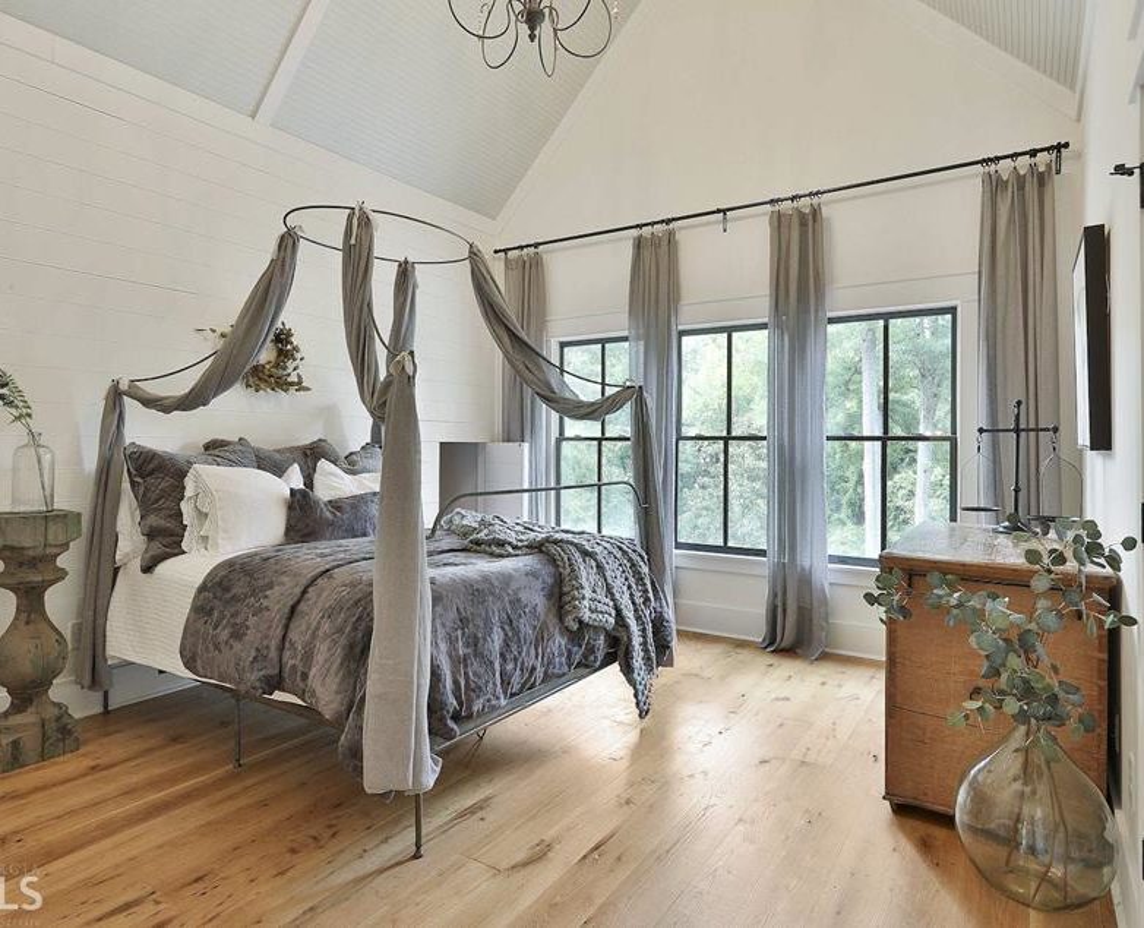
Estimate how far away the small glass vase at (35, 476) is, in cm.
328.9
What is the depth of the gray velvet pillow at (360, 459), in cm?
460.9
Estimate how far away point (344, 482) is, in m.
4.211
